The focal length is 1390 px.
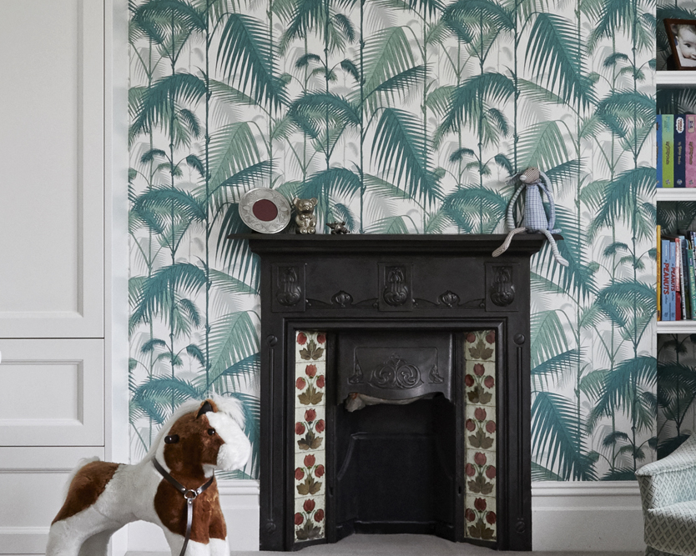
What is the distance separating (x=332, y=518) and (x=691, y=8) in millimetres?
2142

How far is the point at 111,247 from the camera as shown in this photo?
4264mm

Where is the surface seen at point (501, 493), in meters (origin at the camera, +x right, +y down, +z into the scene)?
(0.50, 0.71, 4.69)

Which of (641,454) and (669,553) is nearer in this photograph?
(669,553)

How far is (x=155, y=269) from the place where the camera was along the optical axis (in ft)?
14.9

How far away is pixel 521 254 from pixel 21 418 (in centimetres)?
171

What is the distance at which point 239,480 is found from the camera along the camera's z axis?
458 centimetres

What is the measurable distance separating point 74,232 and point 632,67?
1908 millimetres

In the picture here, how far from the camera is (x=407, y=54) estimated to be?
15.2 feet

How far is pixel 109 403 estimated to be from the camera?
4.29 meters

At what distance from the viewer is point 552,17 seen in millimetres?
4674

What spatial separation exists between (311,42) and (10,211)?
45.2 inches

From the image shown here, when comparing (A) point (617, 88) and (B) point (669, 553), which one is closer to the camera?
(B) point (669, 553)

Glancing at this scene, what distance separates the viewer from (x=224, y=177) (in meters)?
4.56

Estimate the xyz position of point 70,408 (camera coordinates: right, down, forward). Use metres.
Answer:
(-0.87, 0.41, 4.29)

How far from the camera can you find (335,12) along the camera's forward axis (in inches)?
181

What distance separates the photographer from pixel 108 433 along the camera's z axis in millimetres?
4295

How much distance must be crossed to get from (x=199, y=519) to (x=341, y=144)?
4.74 feet

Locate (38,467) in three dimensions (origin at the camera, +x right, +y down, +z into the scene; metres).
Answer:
(-0.97, 0.60, 4.28)

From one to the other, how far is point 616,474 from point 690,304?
615mm
